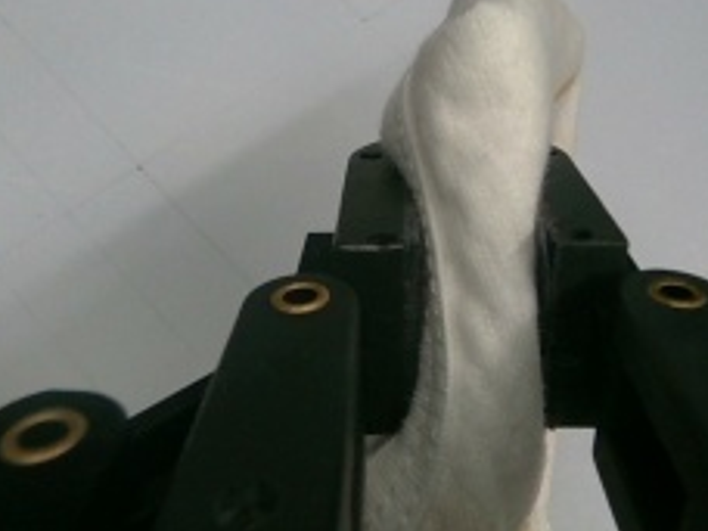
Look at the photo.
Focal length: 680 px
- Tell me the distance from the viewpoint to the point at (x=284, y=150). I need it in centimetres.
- 27.0 cm
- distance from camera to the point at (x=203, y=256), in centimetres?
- 25.1 cm
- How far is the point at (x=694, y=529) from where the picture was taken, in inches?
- 2.3 in
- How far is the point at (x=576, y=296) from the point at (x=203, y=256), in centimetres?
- 19.0 cm
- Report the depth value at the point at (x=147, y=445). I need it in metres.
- 0.069 m
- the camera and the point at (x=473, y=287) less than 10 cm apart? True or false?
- true
